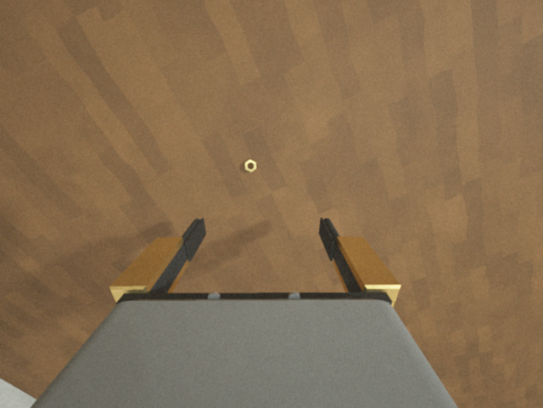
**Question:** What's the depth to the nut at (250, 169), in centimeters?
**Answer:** 17.6 cm.

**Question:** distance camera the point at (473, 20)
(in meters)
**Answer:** 0.145 m.

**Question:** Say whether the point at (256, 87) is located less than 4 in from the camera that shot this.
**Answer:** No.

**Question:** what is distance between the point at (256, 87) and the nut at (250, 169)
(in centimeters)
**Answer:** 6.6 cm.

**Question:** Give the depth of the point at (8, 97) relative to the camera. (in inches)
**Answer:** 6.1 in.

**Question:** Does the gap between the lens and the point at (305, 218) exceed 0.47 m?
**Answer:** No.

